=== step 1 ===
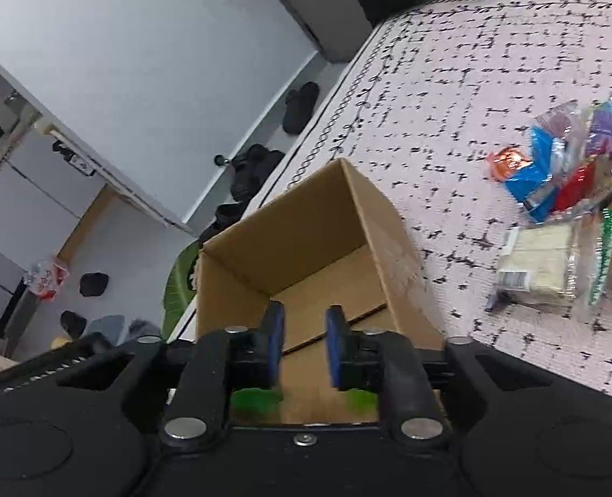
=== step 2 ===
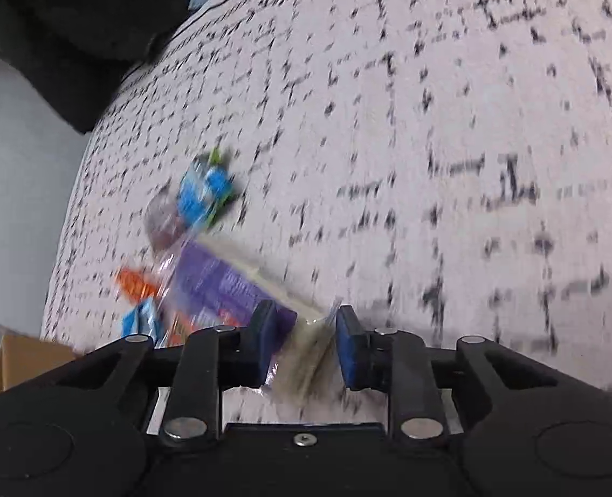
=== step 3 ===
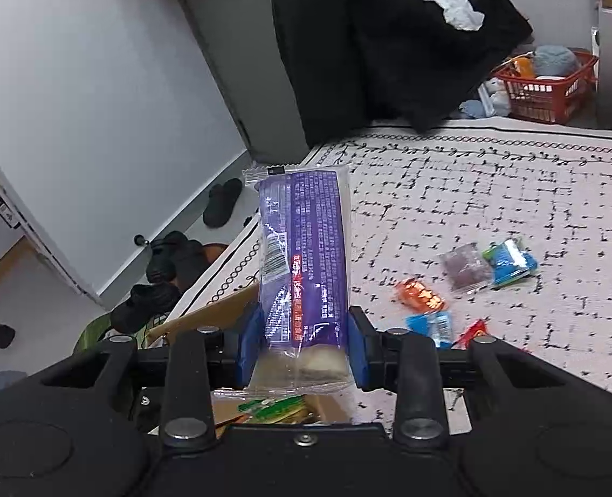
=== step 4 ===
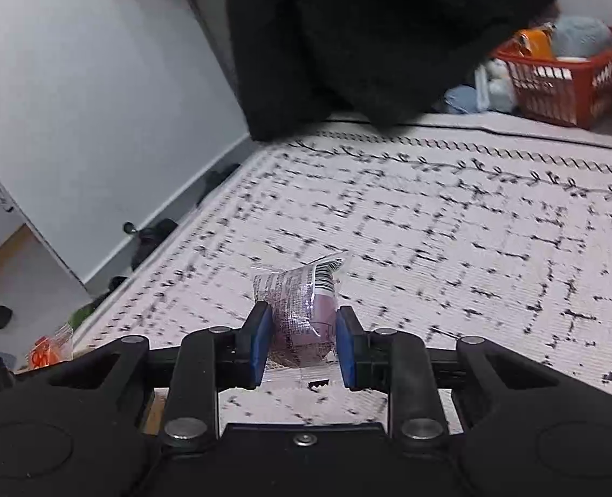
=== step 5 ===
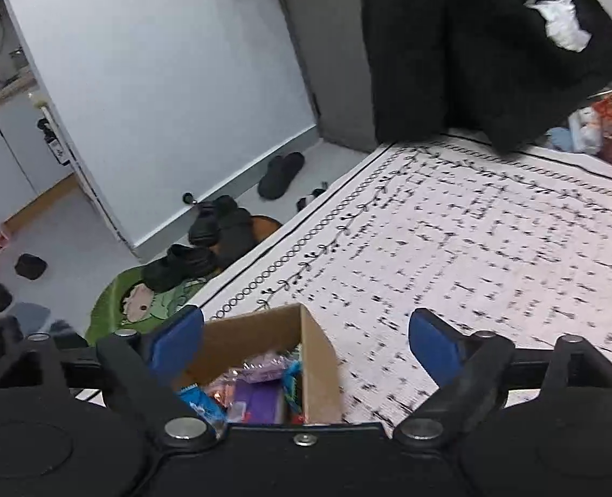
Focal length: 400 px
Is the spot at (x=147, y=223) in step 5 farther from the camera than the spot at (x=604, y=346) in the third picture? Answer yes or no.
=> yes
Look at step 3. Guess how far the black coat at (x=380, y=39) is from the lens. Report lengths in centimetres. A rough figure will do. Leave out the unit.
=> 54
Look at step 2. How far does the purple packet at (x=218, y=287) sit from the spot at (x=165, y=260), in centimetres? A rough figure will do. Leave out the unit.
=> 12
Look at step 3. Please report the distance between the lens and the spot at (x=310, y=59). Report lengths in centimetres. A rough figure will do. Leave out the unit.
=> 58
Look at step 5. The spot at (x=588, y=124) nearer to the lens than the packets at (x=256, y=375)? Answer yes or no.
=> no
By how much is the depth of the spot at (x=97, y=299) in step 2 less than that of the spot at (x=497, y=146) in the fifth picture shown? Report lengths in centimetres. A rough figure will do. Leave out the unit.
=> 12
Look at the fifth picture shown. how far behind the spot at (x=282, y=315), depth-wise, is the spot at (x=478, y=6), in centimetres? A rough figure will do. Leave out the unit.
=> 10
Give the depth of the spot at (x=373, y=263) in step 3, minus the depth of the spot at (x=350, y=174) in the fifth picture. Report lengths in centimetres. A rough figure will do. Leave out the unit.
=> -13
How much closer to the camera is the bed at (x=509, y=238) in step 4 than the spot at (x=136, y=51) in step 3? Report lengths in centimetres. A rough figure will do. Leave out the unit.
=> 92
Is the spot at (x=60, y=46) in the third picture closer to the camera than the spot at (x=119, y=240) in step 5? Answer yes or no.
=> yes
